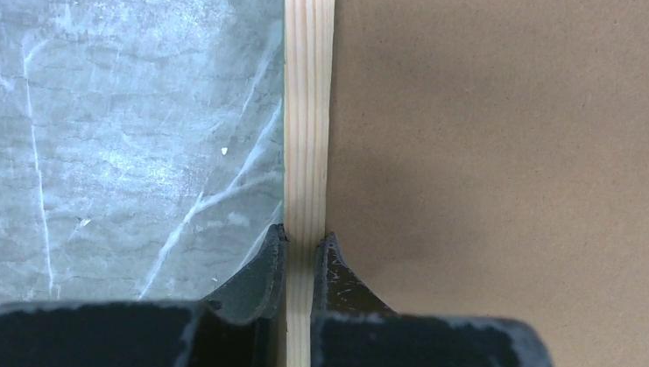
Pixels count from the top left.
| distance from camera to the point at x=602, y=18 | 0.135 m. |
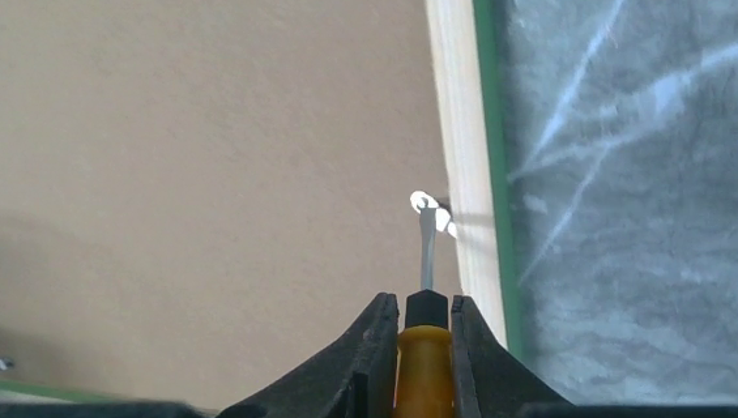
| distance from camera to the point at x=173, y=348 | 0.297 m. |
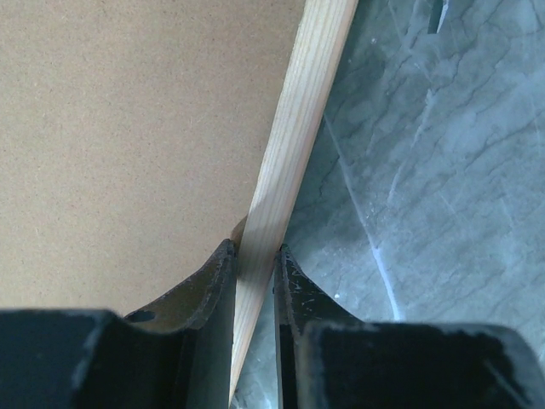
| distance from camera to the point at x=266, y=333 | 0.186 m. |
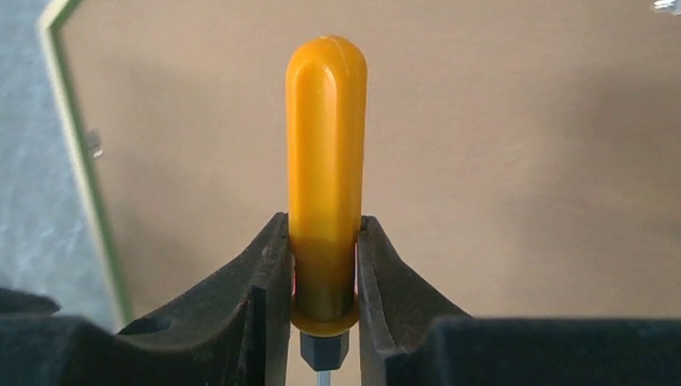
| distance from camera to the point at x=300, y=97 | 0.106 m. |
